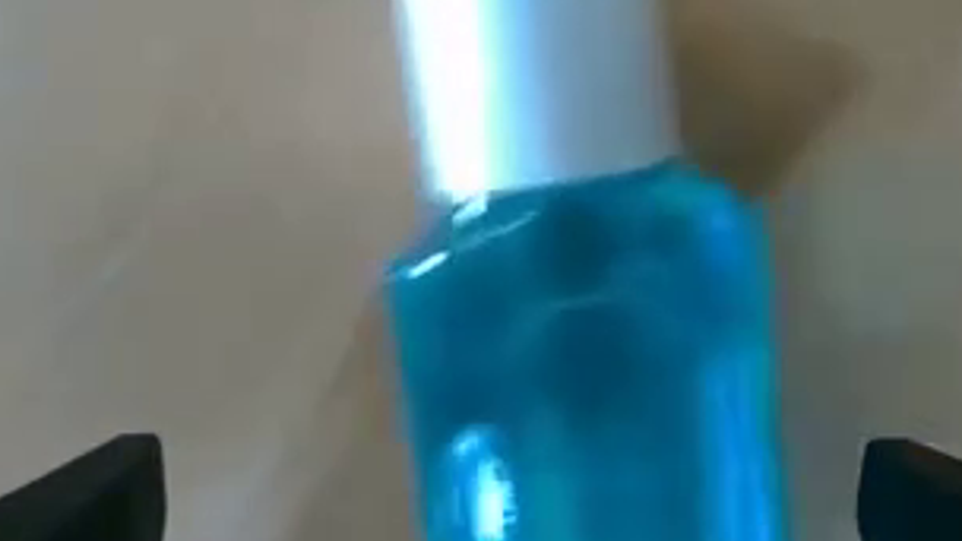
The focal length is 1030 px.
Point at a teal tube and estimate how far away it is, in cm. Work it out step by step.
Pixel: (587, 419)
Edge pixels: (402, 410), (774, 382)
Span in the image = √((774 - 402)² + (410 - 382)²) = 373 px
Actual span ≈ 3.7 cm
Depth = focal length × actual span / span in the image = 1030 × 3.7 / 373 = 10.2 cm
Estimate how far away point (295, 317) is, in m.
0.116
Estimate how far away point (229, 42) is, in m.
0.109
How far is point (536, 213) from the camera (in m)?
0.091
